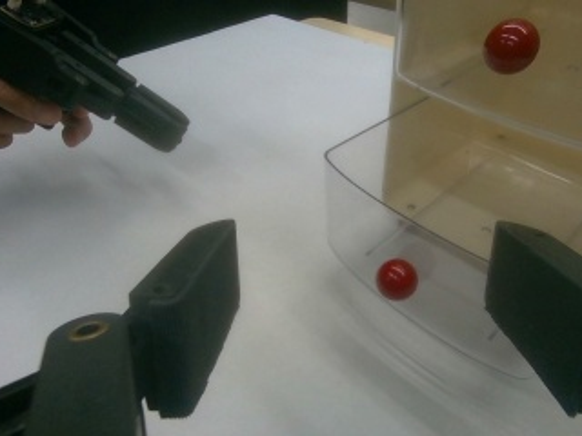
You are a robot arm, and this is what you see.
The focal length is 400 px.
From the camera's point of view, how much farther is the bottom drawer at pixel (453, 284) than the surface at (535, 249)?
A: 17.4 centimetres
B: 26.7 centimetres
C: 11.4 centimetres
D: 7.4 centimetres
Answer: D: 7.4 centimetres
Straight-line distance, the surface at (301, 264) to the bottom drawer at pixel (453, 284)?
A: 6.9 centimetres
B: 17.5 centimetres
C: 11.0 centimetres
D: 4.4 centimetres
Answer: C: 11.0 centimetres
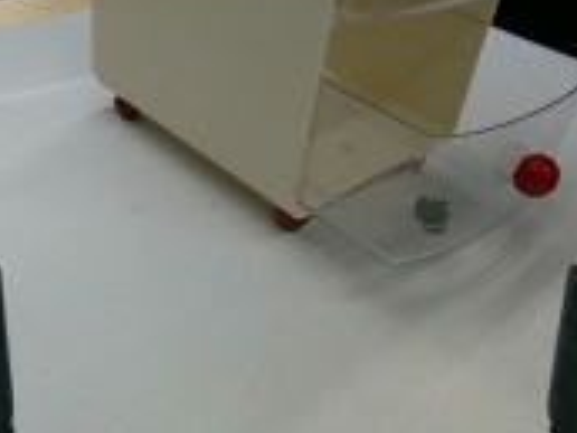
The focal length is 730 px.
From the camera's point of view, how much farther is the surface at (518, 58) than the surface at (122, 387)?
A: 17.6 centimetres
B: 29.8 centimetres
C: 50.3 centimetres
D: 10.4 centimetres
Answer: D: 10.4 centimetres
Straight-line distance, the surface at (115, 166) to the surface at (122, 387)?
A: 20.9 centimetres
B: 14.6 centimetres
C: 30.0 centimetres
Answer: B: 14.6 centimetres
